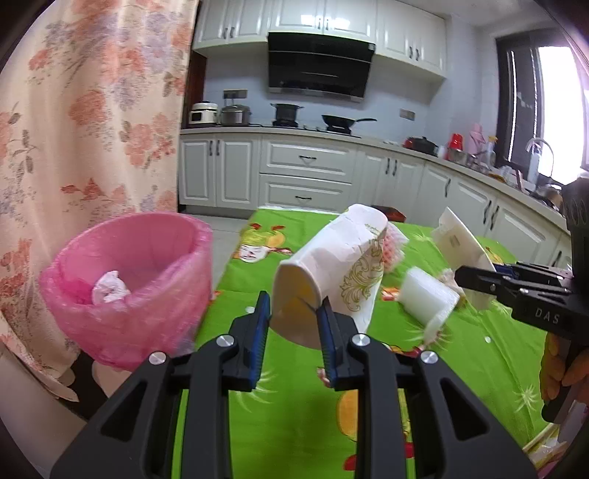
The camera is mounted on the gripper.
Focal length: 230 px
<question>Estimate how far from the lens point <167, 106> is. Give it in centimetres.</question>
<answer>48.0</answer>
<question>Give a pixel on a crumpled tissue, and its distance along the optical axis in centimetres.</question>
<answer><110, 287>, 26.7 centimeters</answer>
<question>I'd like to know the distance between the green tablecloth at <295, 424> and point <144, 99>. Give it in centimetres.</question>
<answer>65.8</answer>
